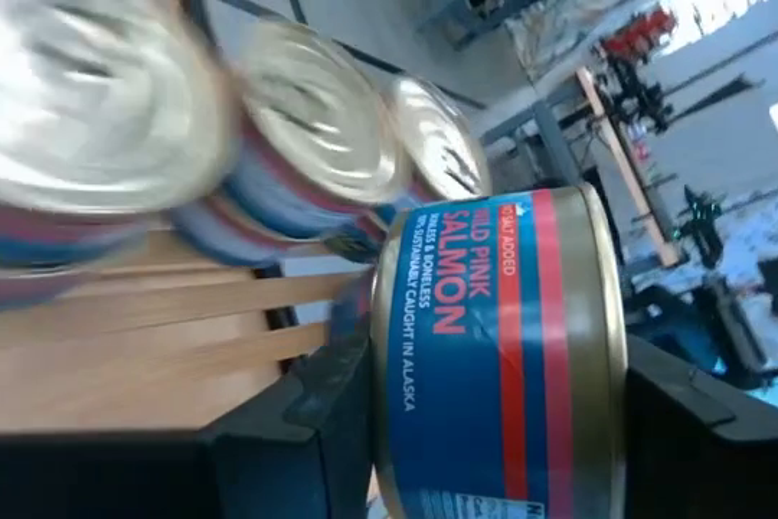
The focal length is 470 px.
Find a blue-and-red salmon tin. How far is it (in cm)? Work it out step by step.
Location: (496, 359)
Edge pixels: (372, 351), (627, 351)
Span in pixels = 627 - 372 = 255 px
True span ~ 4.4 cm
Distance = focal length * true span / span in pixels = 470 * 4.4 / 255 = 8.1 cm
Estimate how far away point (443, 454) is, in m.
0.08
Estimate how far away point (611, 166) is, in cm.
287.5
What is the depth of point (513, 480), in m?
0.08
